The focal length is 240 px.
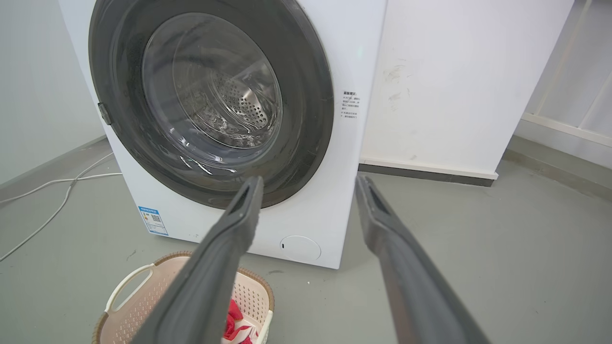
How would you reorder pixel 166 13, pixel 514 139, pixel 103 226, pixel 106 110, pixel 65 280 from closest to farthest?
pixel 166 13, pixel 106 110, pixel 65 280, pixel 103 226, pixel 514 139

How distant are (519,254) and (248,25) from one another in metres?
1.024

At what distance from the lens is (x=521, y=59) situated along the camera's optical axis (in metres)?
0.801

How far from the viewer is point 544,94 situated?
3.957 feet

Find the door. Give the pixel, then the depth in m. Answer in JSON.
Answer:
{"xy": [306, 96], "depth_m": 0.392}

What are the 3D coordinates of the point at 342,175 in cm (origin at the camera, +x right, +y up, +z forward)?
(8.1, -1.2, 49.2)

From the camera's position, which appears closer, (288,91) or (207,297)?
(207,297)

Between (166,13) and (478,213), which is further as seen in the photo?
(478,213)

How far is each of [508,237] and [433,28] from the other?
783 millimetres

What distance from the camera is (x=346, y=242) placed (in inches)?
30.70

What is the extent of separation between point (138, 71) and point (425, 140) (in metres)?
1.018

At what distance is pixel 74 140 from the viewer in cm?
112.2

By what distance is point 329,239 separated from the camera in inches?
23.70

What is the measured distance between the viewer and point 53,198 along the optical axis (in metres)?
0.924

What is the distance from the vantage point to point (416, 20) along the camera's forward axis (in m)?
0.809

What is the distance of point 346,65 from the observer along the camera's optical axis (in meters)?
0.382

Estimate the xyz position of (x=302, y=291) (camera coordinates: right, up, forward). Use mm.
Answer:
(-4, -333, 642)

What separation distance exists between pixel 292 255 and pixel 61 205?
0.952m
